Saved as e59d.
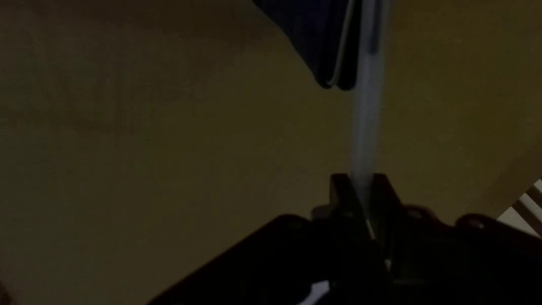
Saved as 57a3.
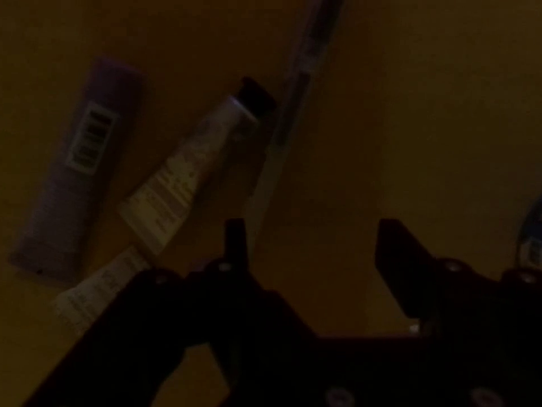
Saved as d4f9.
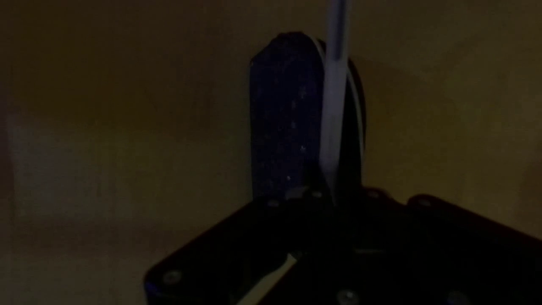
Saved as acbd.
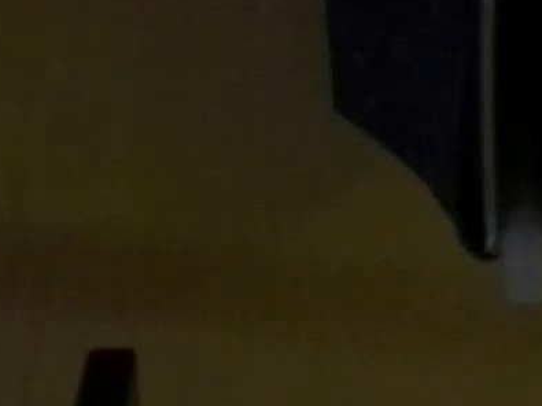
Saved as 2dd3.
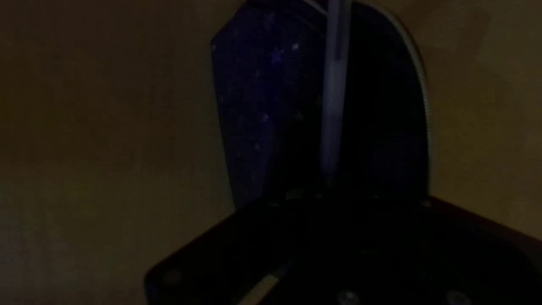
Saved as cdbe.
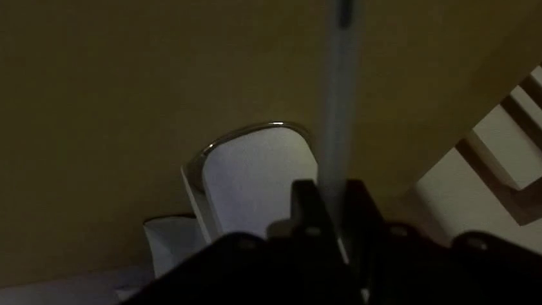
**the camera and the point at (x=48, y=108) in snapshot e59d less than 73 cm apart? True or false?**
true

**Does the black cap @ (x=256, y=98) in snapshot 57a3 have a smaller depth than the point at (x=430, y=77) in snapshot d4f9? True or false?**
true

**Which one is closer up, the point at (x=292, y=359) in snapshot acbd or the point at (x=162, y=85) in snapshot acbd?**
the point at (x=162, y=85) in snapshot acbd

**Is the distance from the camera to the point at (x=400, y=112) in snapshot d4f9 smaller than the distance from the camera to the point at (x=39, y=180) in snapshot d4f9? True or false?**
false

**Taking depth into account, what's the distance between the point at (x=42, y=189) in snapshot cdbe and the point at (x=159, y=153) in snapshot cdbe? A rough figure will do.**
approximately 12 cm

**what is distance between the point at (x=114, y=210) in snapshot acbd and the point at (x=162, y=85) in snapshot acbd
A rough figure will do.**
approximately 5 cm

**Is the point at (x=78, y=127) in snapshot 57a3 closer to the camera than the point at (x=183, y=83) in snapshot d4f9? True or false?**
true

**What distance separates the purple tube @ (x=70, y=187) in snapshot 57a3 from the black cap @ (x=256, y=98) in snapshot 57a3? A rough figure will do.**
approximately 8 cm

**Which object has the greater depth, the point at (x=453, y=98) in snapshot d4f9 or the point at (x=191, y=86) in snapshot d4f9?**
the point at (x=453, y=98) in snapshot d4f9

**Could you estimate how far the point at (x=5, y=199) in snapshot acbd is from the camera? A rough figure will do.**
approximately 33 cm

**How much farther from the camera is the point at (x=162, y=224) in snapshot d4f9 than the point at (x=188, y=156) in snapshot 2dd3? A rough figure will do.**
8 cm

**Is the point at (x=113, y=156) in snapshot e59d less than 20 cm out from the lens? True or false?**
false

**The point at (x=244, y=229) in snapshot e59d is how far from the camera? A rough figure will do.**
approximately 46 cm

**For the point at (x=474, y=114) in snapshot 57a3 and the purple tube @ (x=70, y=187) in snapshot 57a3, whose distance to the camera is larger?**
the point at (x=474, y=114) in snapshot 57a3

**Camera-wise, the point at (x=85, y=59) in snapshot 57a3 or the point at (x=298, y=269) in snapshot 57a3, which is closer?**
the point at (x=85, y=59) in snapshot 57a3

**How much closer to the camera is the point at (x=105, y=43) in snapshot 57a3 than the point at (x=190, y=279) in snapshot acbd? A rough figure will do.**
20 cm

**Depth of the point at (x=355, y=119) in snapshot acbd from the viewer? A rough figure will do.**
approximately 32 cm

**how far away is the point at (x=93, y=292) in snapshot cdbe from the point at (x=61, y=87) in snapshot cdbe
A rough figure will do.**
approximately 37 cm

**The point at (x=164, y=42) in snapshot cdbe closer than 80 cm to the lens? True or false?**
true

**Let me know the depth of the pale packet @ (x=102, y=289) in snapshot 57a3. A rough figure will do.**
approximately 18 cm

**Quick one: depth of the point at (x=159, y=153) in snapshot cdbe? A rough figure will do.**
approximately 47 cm

